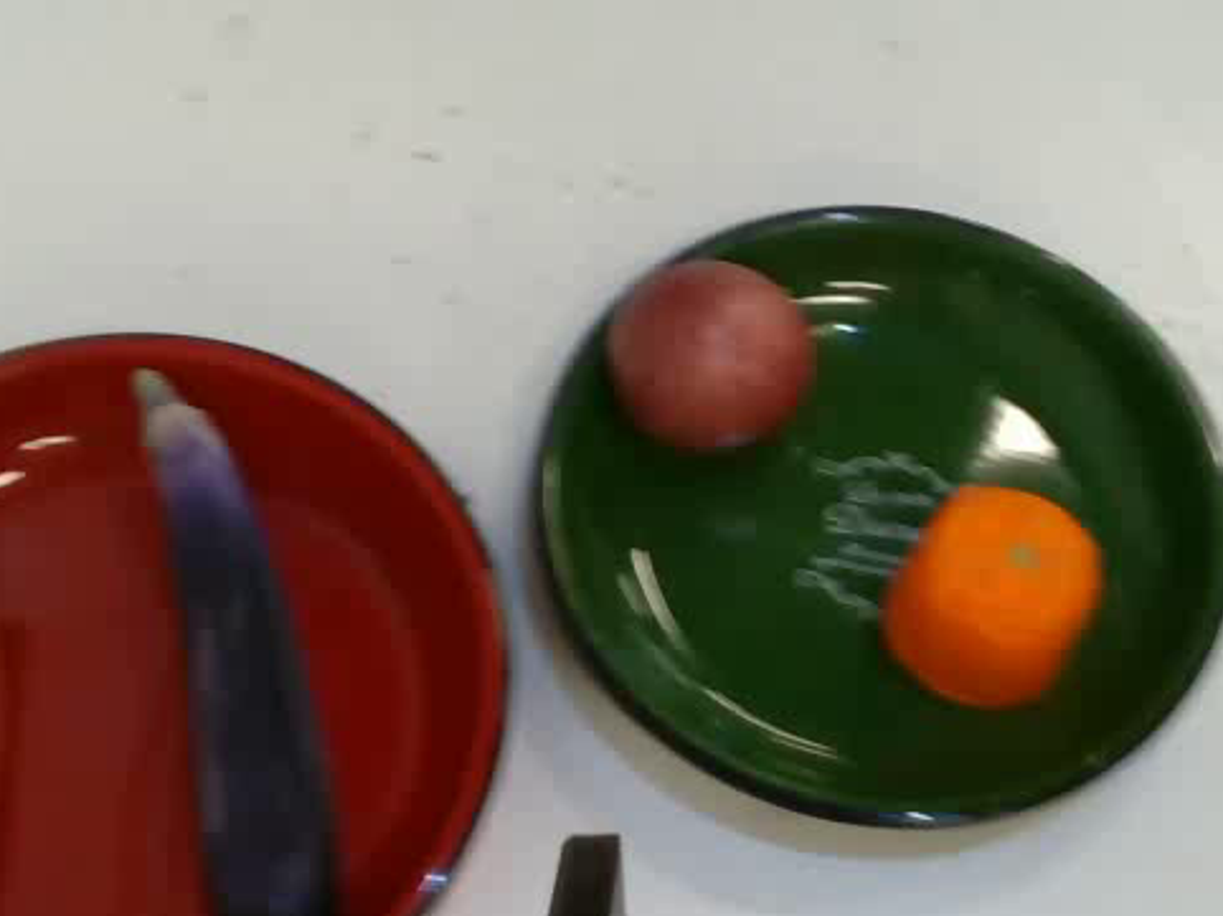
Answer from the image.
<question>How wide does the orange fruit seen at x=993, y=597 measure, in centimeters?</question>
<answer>5.7 cm</answer>
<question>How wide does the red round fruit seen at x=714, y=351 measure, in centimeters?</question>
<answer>6.7 cm</answer>
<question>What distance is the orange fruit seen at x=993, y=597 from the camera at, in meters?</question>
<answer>0.451 m</answer>
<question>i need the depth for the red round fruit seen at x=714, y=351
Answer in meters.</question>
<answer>0.478 m</answer>
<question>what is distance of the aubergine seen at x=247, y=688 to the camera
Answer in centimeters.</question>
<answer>44.7 cm</answer>
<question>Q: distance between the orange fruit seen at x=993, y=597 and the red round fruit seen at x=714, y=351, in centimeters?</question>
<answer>11.5 cm</answer>
